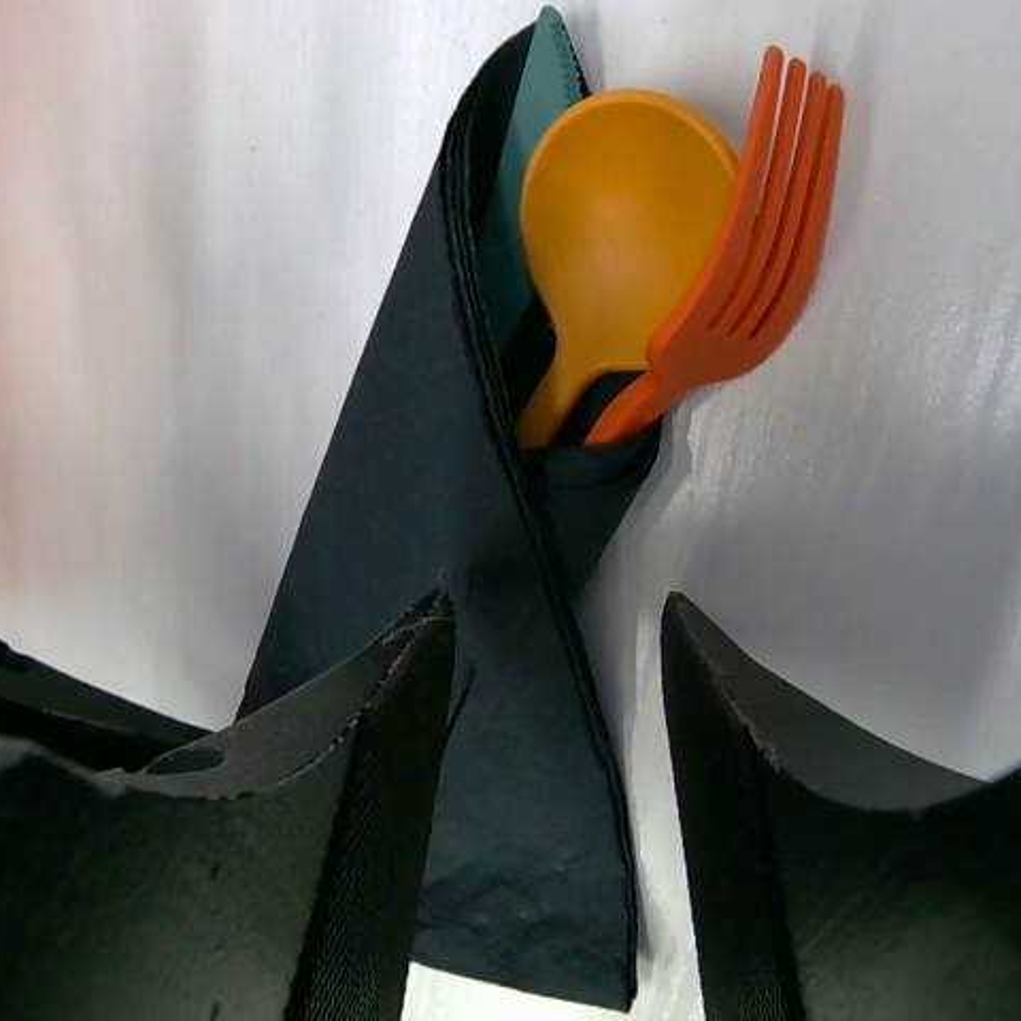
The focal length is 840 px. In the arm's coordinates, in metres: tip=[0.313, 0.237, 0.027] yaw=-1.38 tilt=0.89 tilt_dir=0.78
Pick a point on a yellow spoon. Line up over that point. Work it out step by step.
Yellow spoon: pixel (632, 171)
Spot straight below the gripper: (579, 600)
Error right in the image ≈ 0.016 m
Error up in the image ≈ 0.072 m
Image right, in the arm's axes = (cos(yaw), sin(yaw)) = (cos(-1.38), sin(-1.38)) = (0.190, -0.982)
Image up, in the arm's axes = (-sin(yaw), cos(yaw)) = (0.982, 0.190)
Move = error right × image right + error up × image up = 0.016 × (0.190, -0.982) + 0.072 × (0.982, 0.190) = (0.074, -0.002) m
Target = tip + move = (0.313, 0.237) + (0.074, -0.002) = (0.387, 0.235) m
Length of the move = √(0.074² + (-0.002)²) = 0.074 m
Already lined up (within 0.02 m)? 0.074 ≥ 0.02, so no
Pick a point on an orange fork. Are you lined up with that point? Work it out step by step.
Orange fork: pixel (745, 298)
Spot straight below the gripper: (579, 600)
Error right in the image ≈ 0.035 m
Error up in the image ≈ 0.053 m
Image right, in the arm's axes = (cos(yaw), sin(yaw)) = (cos(-1.38), sin(-1.38)) = (0.190, -0.982)
Image up, in the arm's axes = (-sin(yaw), cos(yaw)) = (0.982, 0.190)
Move = error right × image right + error up × image up = 0.035 × (0.190, -0.982) + 0.053 × (0.982, 0.190) = (0.059, -0.024) m
Target = tip + move = (0.313, 0.237) + (0.059, -0.024) = (0.372, 0.213) m
Length of the move = √(0.059² + (-0.024)²) = 0.064 m
Lined up (within 0.02 m)? 0.064 ≥ 0.02, so no
